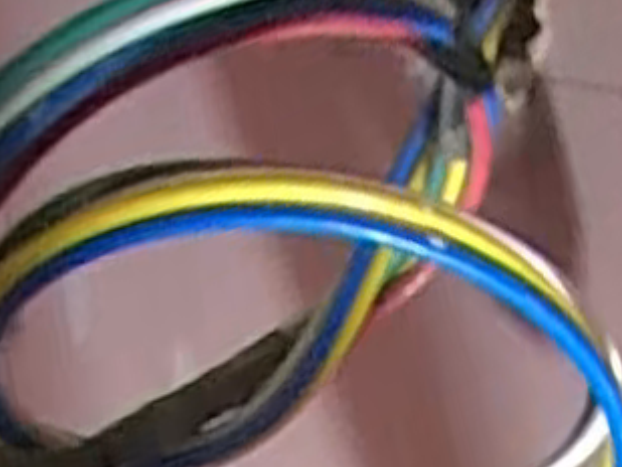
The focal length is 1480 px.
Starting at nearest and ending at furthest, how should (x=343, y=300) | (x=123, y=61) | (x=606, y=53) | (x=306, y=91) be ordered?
(x=123, y=61)
(x=606, y=53)
(x=343, y=300)
(x=306, y=91)

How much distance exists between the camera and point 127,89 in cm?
22.2

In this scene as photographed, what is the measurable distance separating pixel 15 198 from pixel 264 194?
0.051 m

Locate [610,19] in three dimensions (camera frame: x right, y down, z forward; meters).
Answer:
(0.052, -0.037, 0.261)

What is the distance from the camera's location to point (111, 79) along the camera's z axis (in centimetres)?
22.1

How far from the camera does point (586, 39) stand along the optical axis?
269 mm

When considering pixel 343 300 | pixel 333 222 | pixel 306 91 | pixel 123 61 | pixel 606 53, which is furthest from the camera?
pixel 306 91

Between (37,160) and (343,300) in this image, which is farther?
(343,300)

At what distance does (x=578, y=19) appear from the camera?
27.1 centimetres

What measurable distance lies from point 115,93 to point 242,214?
0.120ft

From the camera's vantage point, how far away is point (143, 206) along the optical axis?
20.0cm

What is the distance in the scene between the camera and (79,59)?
0.217m

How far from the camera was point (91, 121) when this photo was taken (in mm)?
222

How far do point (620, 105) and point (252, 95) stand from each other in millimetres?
127

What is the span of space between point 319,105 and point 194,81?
0.520 feet

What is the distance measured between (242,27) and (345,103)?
0.575ft

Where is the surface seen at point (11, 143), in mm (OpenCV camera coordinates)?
(-46, -14, 223)

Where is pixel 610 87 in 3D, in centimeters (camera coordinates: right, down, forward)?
(5.2, -2.5, 26.0)

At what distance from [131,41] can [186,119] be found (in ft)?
0.088

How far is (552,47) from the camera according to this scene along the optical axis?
0.918 ft

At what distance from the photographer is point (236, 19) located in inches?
8.69

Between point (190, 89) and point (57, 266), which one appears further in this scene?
point (190, 89)

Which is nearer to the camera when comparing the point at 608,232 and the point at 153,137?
the point at 153,137
